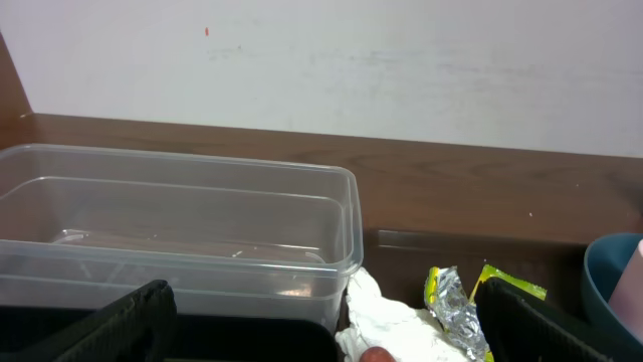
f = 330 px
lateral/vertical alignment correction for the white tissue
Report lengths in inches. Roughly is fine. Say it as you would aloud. Right: two inches; down: six inches.
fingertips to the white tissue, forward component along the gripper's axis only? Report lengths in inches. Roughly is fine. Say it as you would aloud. Four inches.
